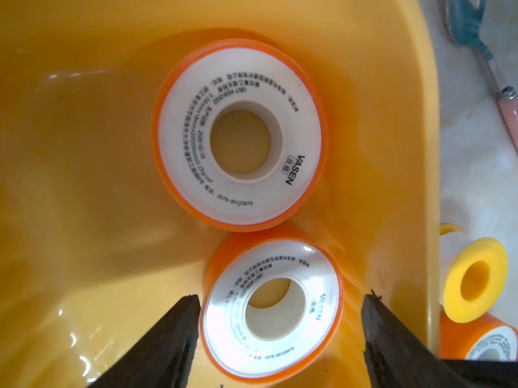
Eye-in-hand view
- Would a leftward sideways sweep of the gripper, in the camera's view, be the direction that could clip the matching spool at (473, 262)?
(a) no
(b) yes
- a
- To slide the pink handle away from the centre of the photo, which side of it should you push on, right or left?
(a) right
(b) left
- b
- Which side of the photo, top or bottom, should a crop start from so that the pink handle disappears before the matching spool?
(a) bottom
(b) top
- b
